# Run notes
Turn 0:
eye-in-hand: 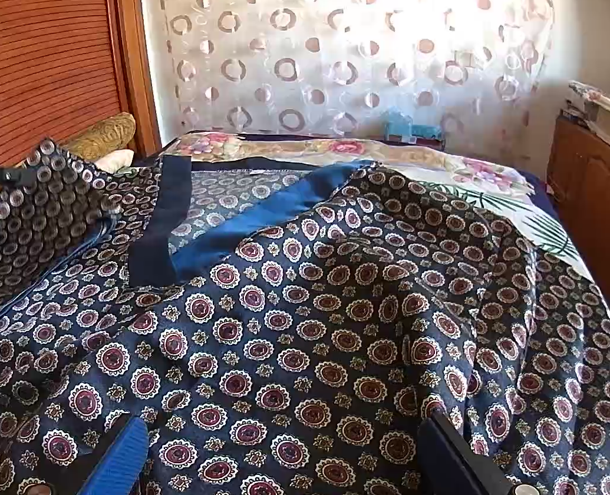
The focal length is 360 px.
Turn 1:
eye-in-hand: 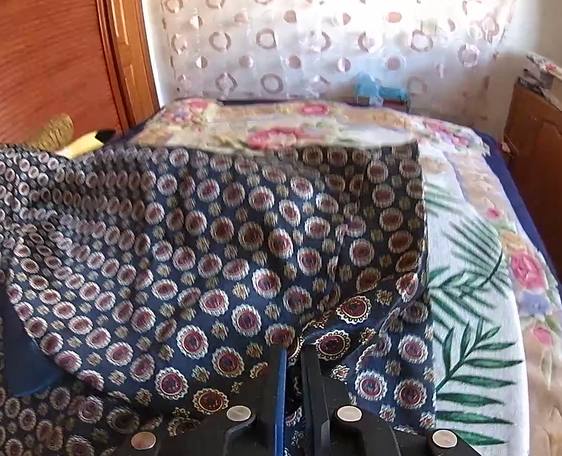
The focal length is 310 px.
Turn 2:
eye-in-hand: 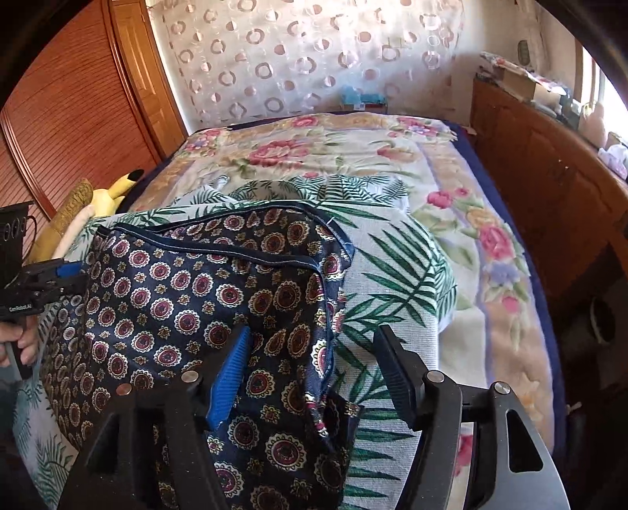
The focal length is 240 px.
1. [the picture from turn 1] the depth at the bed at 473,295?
6.4 inches.
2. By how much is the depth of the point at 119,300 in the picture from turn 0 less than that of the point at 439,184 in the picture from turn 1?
21.9 inches.
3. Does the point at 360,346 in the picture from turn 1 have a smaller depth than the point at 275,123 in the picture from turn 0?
Yes.
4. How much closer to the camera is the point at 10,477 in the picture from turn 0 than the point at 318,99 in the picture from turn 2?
56.0 inches.
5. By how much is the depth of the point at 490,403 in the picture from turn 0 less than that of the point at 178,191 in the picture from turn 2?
25.9 inches.
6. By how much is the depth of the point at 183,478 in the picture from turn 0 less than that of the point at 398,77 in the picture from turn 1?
59.4 inches.
